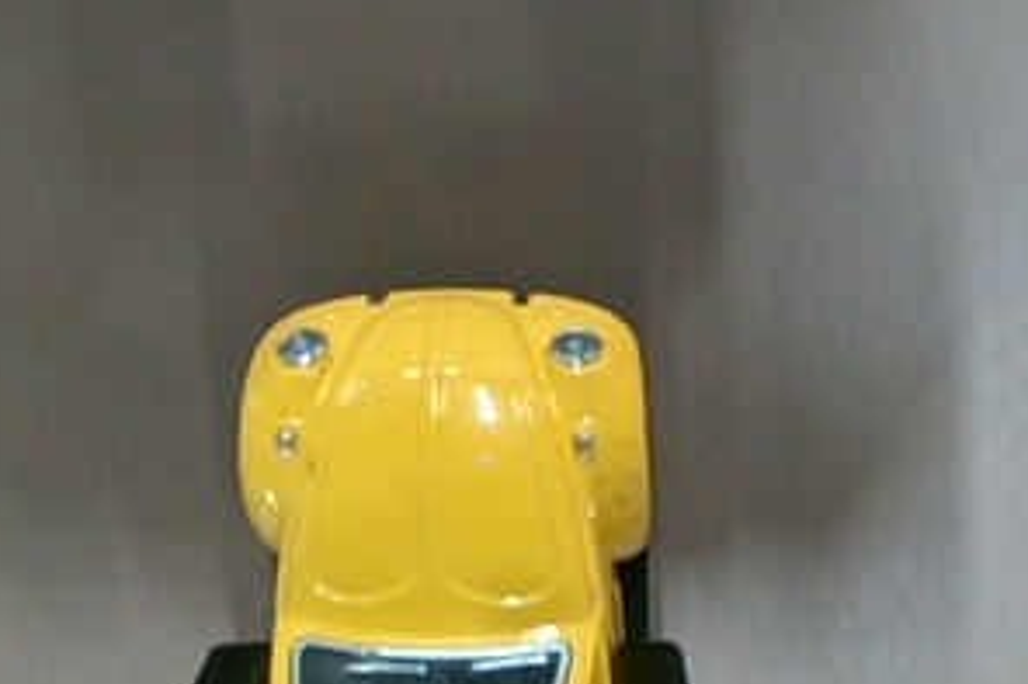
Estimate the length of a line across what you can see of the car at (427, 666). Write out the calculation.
Actual size ~ 3.5 cm
Edge pixels: (272, 666), (609, 666)
Size in the image = 609 - 272 = 337 px
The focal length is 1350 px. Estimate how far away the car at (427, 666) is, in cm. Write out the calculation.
Depth = focal length * actual size / size in the image = 1350 * 3.5 / 337 = 14.0 cm
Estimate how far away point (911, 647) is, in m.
0.17
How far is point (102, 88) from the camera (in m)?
0.16
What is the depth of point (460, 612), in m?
0.14
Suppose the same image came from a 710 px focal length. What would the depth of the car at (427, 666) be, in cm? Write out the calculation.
Depth = focal length * actual size / size in the image = 710 * 3.5 / 337 = 7.4 cm
